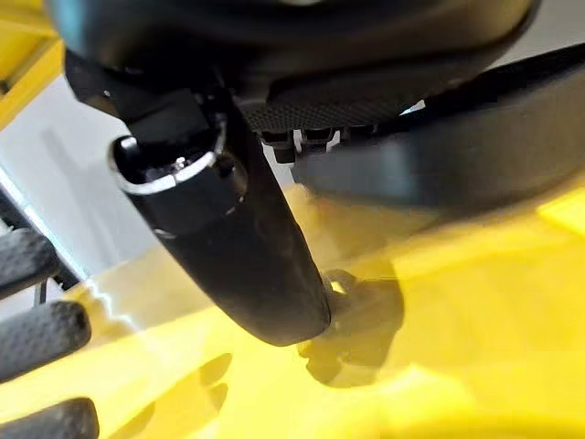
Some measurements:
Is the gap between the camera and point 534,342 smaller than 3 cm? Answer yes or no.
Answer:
no
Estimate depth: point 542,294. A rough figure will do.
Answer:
approx. 8 cm
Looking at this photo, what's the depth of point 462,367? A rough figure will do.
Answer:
approx. 8 cm
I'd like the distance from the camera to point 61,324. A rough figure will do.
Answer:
approx. 9 cm
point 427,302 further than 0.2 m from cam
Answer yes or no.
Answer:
no
